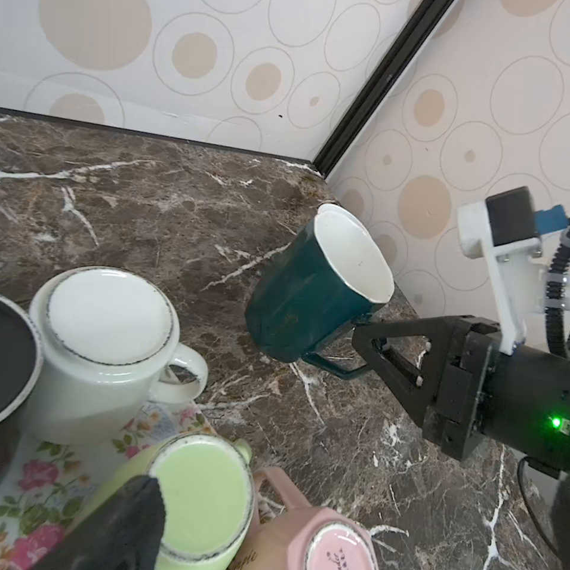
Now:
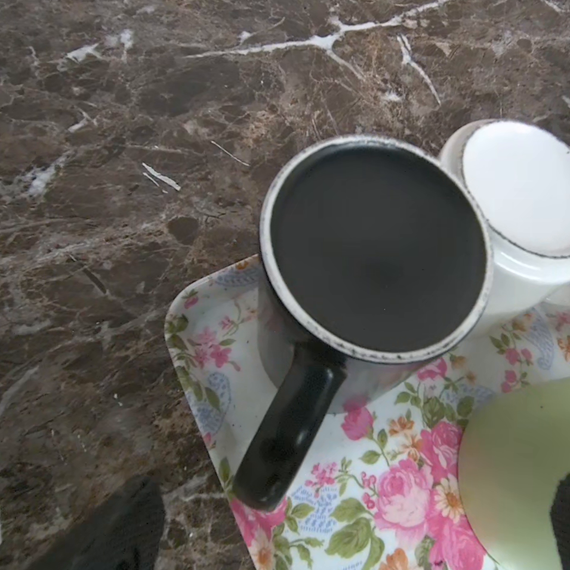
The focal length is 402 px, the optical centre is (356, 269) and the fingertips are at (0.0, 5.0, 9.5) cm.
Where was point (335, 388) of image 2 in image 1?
out of view
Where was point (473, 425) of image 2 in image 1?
[74, 520]
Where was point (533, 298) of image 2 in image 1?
[122, 397]
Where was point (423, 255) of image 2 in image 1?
out of view
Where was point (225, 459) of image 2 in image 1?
out of view
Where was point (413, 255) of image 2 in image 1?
out of view
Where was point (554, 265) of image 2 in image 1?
[119, 370]
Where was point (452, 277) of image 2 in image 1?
out of view
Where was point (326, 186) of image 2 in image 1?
out of view
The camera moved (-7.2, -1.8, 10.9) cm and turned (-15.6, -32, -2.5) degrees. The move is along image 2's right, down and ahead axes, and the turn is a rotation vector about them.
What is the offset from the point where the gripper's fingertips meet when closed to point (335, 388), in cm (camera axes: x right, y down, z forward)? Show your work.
In image 1: out of view, so can't triangulate
Estimated depth ≈ 12.2 cm
Right of the camera ≈ -0.6 cm
Down from the camera ≈ 3.4 cm
Offset = (right, down, depth) - fingertips = (-0.6, 3.4, 12.2) - (0.0, 5.0, 9.5) = (-0.6, -1.6, 2.7) cm
Between the fingers? no
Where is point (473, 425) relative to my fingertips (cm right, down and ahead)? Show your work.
In image 1: (74, 520)
Lens distortion: small
With the camera's turn undone = (74, 520) rotated by (15.6, 32, 2.5) degrees = (342, 352)
Parallax in x = 342 - 473 = -131 px
Pixels from centre = 342 - 356 = -14 px
Depth = (focal length · move right - pixels from centre · move ahead) / parallax = (402 · (-7.2) - (-14) · 10.9) / (-131) = (-2894.4 - (-152.6)) / (-131) = -2741.8 / (-131) = 20.9 cm
Right of the camera ≈ 6.1 cm
Down from the camera ≈ 7.6 cm
Offset = (right, down, depth) - fingertips = (6.1, 7.6, 20.9) - (0.0, 5.0, 9.5) = (6.1, 2.6, 11.4) cm
Between the fingers? no
